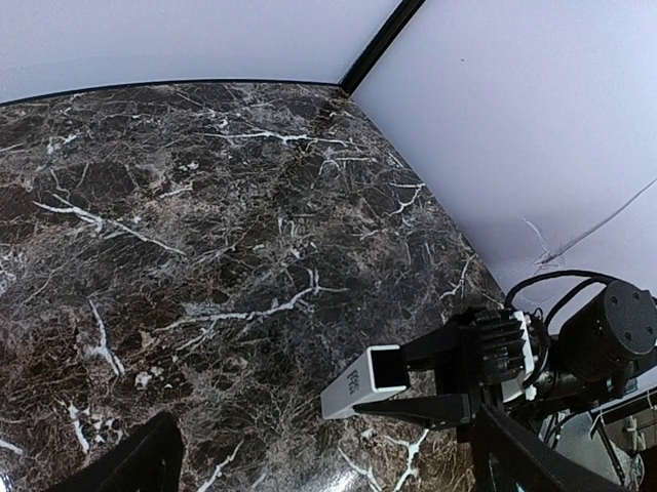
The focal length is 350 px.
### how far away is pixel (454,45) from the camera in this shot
24.5 in

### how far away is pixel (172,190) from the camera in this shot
14.5 in

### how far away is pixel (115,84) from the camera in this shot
16.6 in

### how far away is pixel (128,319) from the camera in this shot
10.7 in

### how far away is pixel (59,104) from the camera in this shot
13.2 in

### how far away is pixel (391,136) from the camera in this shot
30.9 in

